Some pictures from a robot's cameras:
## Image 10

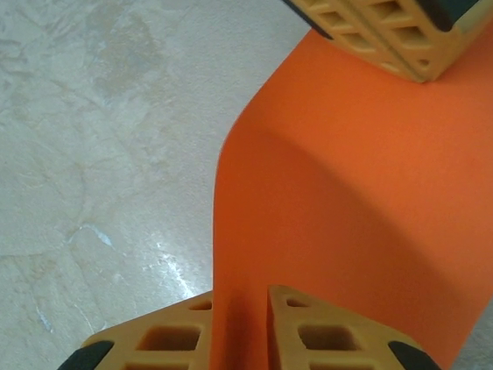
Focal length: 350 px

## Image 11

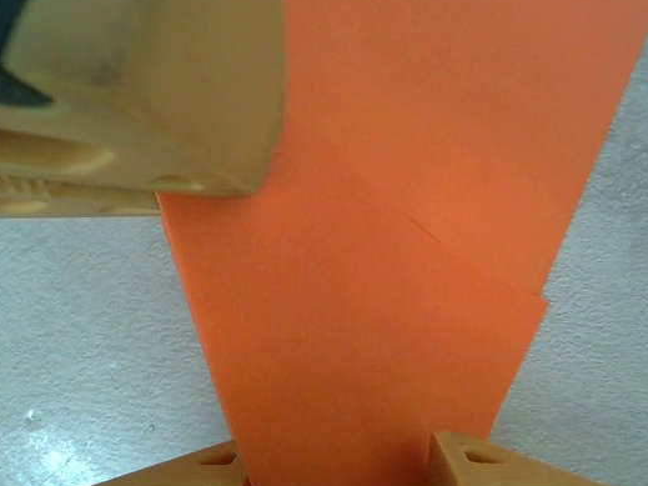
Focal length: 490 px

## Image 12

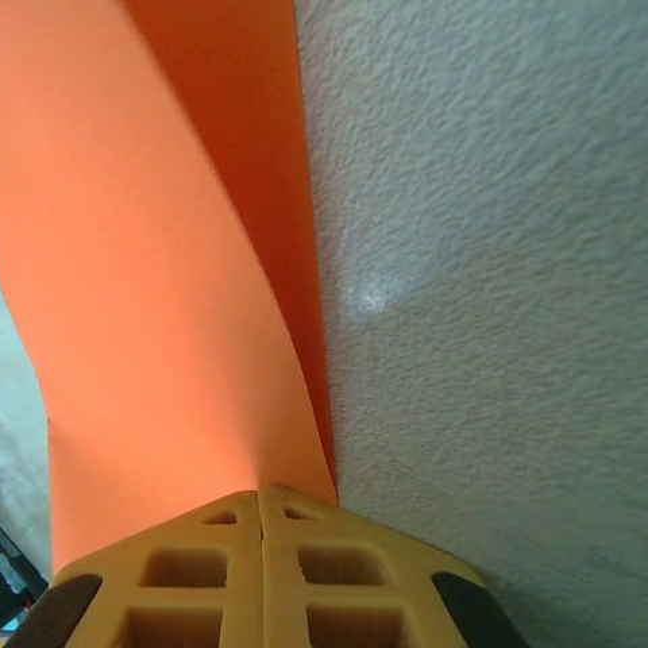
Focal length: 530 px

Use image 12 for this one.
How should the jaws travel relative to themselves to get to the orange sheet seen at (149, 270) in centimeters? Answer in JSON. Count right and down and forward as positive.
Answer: {"right_cm": -1.8, "down_cm": -4.3, "forward_cm": 0.6}
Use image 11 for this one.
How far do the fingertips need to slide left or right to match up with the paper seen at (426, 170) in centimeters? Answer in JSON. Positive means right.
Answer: {"right_cm": 1.5}
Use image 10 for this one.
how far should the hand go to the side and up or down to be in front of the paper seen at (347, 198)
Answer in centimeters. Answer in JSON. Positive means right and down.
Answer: {"right_cm": 3.4, "down_cm": -1.2}
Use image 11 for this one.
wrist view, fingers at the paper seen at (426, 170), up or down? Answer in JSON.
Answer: {"estimate": "up"}
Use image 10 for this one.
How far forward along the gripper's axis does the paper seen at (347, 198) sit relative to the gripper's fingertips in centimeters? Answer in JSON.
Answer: {"estimate_cm": 3.7}
